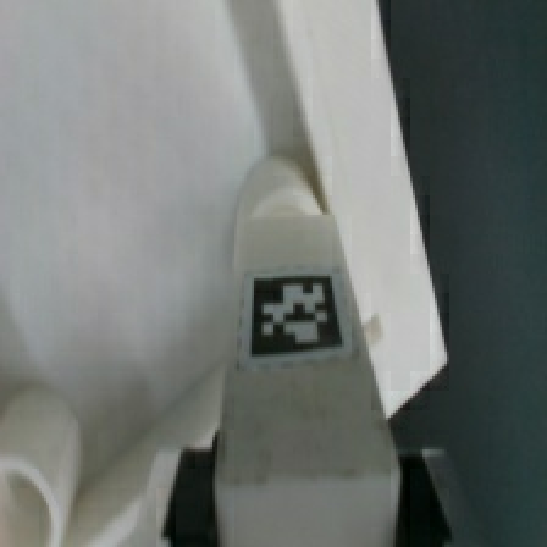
Input: What depth does the camera see the point at (50, 79) at? Report lengths in m. Answer in a sentence.
Output: Its depth is about 0.134m.
Input: What's the distance between the point at (247, 294) and the point at (50, 79)? Report lengths in m. Tell me briefly.
Output: Roughly 0.094m in a straight line.
Input: Work out how far the point at (323, 177) is from the camera's viewpoint. Report lengths in m. Answer in a sentence.
Output: That's 0.125m.
Input: Depth estimate for the point at (3, 272), please. Report lengths in m. Tell me briefly.
Output: Roughly 0.146m.
Input: How far apart are the point at (479, 357) and the point at (333, 142) in real space, point to point? Report lengths in m. Answer in a sentence.
Output: They're about 0.107m apart.
Input: How distant is the point at (323, 177) from the point at (462, 199)? Report lengths in m. Tell me briefly.
Output: Looks like 0.074m.
Input: Which one's nearer, the point at (462, 199) or the point at (333, 142)? Tell me briefly.
Output: Going with the point at (333, 142).
